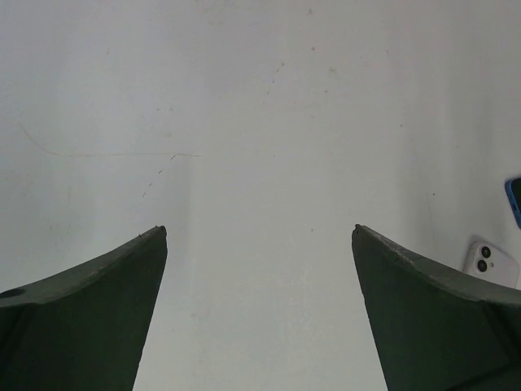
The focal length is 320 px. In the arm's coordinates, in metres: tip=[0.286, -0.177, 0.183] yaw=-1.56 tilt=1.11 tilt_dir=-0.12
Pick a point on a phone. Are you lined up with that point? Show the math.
Phone: pixel (487, 264)
Going straight down, the gripper lands at: (216, 246)
Error right in the picture ≈ 0.323 m
Error up in the picture ≈ -0.022 m
Picture right, in the arm's axes = (cos(yaw), sin(yaw)) = (cos(-1.56), sin(-1.56)) = (0.011, -1.000)
Picture up, in the arm's axes = (-sin(yaw), cos(yaw)) = (1.000, 0.011)
Move = error right * picture right + error up * picture up = 0.323 * (0.011, -1.000) + (-0.022) * (1.000, 0.011) = (-0.018, -0.323) m
Goal = tip + move = (0.286, -0.177) + (-0.018, -0.323) = (0.268, -0.500) m
Distance to move = sqrt((-0.018)^2 + (-0.323)^2) = 0.324 m
Lined up (within 0.02 m)? 0.324 >= 0.02, so no
